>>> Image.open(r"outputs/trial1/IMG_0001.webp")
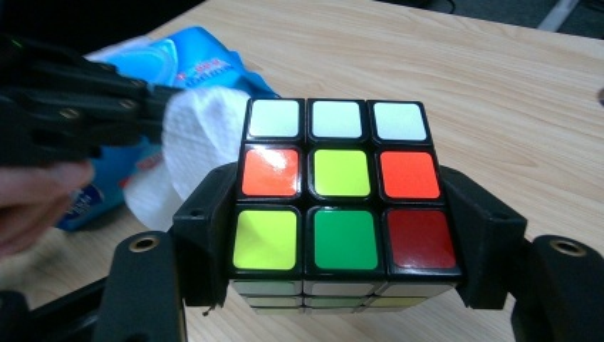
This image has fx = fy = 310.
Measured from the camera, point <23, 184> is 12.2 cm away.
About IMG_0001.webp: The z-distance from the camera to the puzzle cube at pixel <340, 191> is 7.2 cm.
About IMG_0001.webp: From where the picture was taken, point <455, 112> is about 26.5 cm away.
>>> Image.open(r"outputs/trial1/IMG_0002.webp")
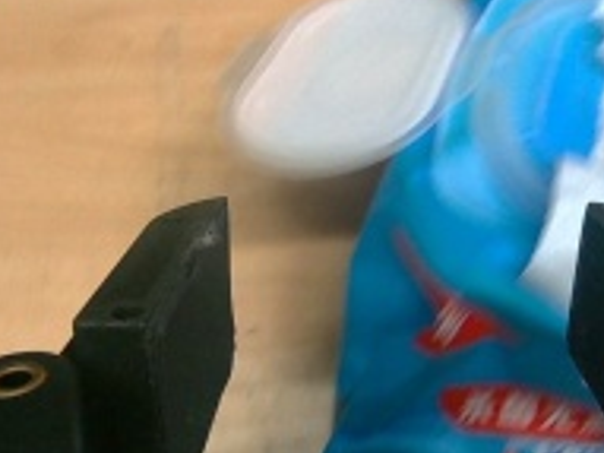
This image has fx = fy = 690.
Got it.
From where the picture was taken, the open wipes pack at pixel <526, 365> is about 15.2 cm away.
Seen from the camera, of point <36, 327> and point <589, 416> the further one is point <36, 327>.
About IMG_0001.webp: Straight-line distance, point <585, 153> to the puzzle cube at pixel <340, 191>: 24.4 cm.
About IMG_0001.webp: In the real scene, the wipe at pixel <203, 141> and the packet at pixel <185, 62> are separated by 14.4 cm, point to point.
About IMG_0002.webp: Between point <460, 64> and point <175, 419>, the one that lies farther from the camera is point <460, 64>.
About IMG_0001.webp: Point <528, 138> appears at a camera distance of 23.6 cm.
